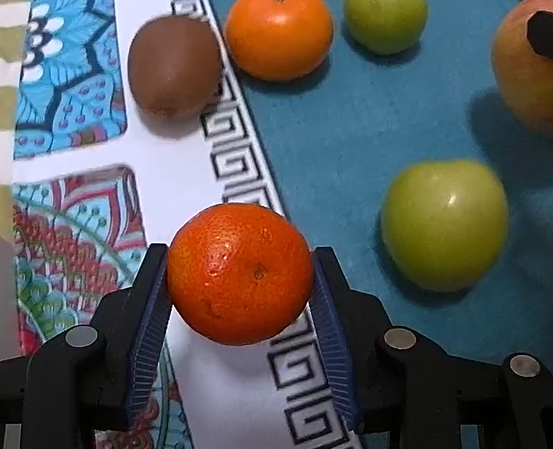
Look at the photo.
Relative to the camera, the spot at pixel <34, 89> sits at a depth of 8.3 inches.
The distance of the spot at pixel <163, 241> from the spot at pixel <311, 434> is about 4.1 inches.
The estimated depth of the spot at pixel <468, 41> from the camera is 10.0 inches.
A straight line from the spot at pixel <253, 29> to the spot at pixel <468, 41> would be 6.2 inches long.
From the lens, the spot at pixel <163, 241> is about 7.3 inches away.
